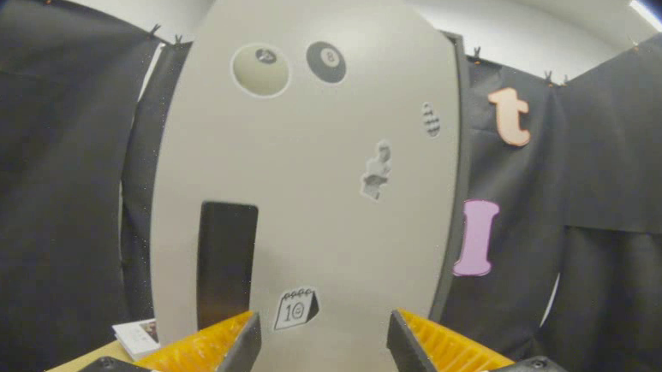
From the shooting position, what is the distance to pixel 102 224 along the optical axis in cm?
77.0

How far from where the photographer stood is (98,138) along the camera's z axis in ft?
2.465

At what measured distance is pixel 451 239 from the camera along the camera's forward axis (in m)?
0.377

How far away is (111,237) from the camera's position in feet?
2.639

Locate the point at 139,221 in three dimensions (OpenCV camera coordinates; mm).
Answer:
(-713, 130, 863)

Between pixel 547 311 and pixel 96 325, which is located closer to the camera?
pixel 96 325

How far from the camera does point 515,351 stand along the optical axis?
30.88 inches

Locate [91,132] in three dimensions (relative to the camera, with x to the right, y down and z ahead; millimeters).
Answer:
(-852, -256, 720)

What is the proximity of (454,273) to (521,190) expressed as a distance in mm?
433

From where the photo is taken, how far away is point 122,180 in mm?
885

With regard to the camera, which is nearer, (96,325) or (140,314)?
(96,325)

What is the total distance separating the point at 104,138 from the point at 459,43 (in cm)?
112.3

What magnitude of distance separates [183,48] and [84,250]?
1.069 m

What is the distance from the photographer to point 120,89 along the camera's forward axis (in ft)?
2.663

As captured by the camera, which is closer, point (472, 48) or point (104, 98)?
point (104, 98)

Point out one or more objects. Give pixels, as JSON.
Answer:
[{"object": "shoe cabinet door", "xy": [310, 179]}, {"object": "pale ball sticker", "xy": [260, 70]}, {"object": "black billiard-ball sticker", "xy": [326, 62]}, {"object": "calendar sticker", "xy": [296, 310]}]

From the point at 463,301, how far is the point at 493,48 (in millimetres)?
1231

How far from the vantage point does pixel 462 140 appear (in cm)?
38.3
